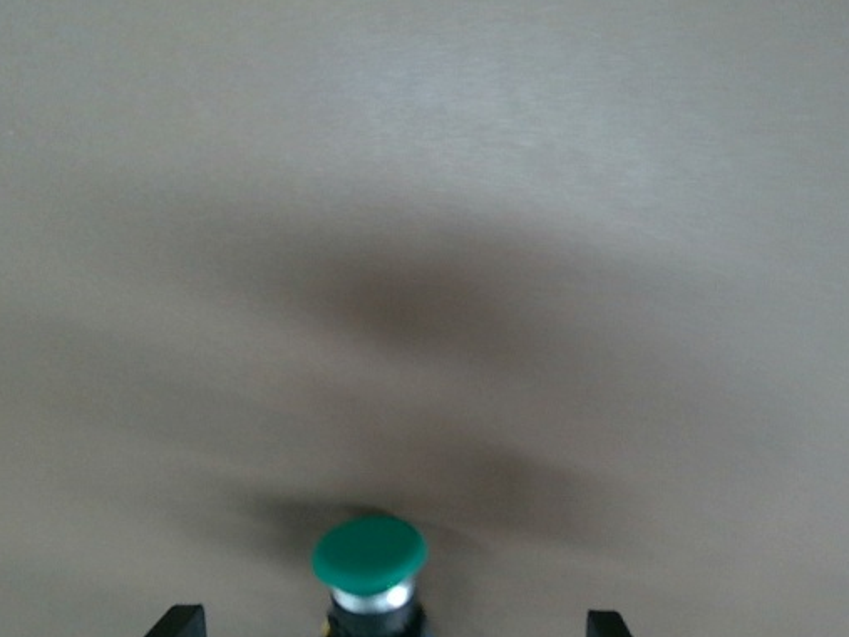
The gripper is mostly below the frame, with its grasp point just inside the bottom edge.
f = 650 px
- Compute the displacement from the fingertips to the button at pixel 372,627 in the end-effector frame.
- Move the gripper 1.3 cm to the left, 2.5 cm down and 4.9 cm forward.
